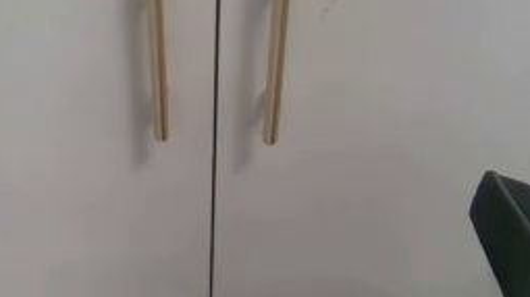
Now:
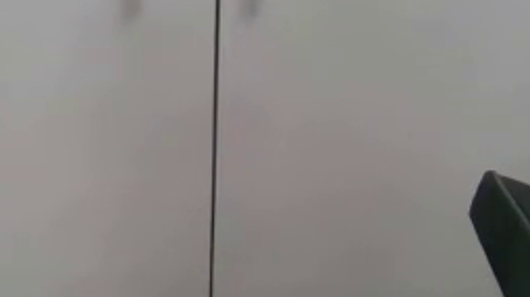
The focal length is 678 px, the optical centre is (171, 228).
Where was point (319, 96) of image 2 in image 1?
[301, 224]
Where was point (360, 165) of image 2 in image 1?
[339, 274]
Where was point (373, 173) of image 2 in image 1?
[350, 281]
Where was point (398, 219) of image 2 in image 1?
out of view
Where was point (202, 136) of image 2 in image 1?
[202, 251]
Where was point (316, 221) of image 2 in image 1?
out of view
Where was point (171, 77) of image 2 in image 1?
[175, 209]
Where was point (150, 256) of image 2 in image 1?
out of view
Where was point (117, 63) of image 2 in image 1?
[129, 198]
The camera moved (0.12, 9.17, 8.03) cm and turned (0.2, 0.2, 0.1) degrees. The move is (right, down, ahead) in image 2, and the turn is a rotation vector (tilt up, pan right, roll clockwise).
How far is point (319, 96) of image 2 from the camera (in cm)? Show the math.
Same point in image 1: (301, 224)
Lens distortion: small
Corrected for the turn = (301, 224) rotated by (-0.2, -0.2, -0.1) degrees = (299, 226)
Shift in y = 226 - 96 = 130 px
Pixels from centre = 226 - 228 = -2 px
Depth = (focal length * move down - pixels from centre * move ahead) / shift = (678 * 9.17 - (-2) * 8.03) / 130 = (6217.26 - (-16.06)) / 130 = 6233.32 / 130 = 47.9 cm
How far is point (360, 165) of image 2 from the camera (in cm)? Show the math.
Same point in image 1: (339, 274)
Lens distortion: small
Corrected for the turn = (339, 274) rotated by (-0.2, -0.2, -0.1) degrees = (337, 276)
Shift in y = 276 - 165 = 111 px
Pixels from centre = 276 - 228 = 48 px
Depth = (focal length * move down - pixels from centre * move ahead) / shift = (678 * 9.17 - 48 * 8.03) / 111 = (6217.26 - 385.44) / 111 = 5831.82 / 111 = 52.5 cm
